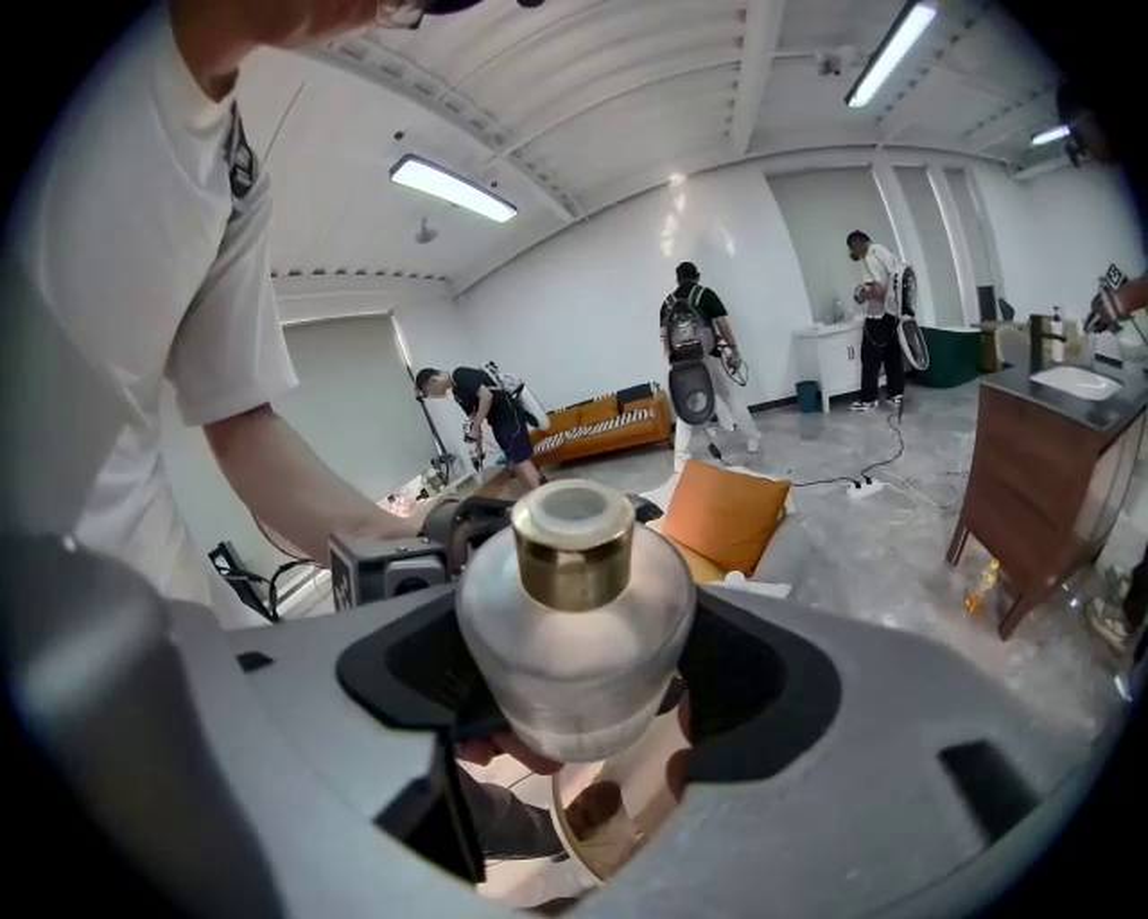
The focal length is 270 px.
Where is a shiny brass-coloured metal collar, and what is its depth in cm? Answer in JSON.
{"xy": [574, 555], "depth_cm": 5.8}
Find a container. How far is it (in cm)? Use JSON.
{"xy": [574, 638], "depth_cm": 5.9}
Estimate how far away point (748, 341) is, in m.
2.59
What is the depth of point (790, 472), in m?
1.63
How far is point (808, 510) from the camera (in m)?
1.25
